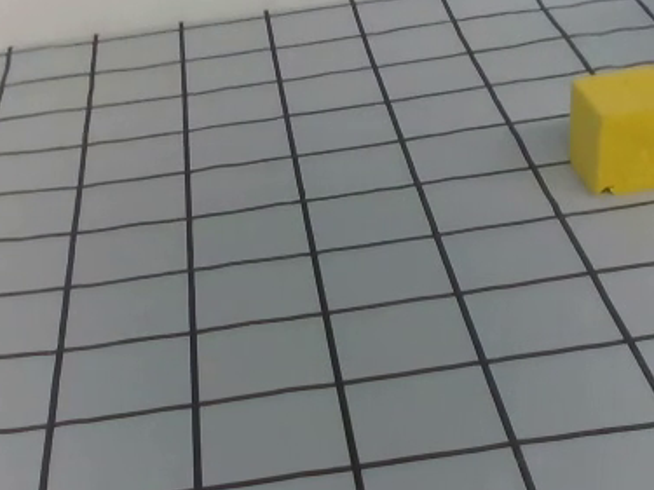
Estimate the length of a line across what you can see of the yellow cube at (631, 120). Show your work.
Actual size ≈ 5.3 cm
Edge pixels: (631, 68), (631, 190)
Size in the image = 190 - 68 = 122 px
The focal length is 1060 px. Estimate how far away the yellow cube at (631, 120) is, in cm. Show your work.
Distance = focal length · actual size / size in the image = 1060 · 5.3 / 122 = 46.0 cm
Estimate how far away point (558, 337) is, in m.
0.38
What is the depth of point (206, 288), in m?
0.42
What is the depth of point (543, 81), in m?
0.54
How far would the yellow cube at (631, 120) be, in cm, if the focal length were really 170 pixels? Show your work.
Distance = focal length · actual size / size in the image = 170 · 5.3 / 122 = 7.4 cm
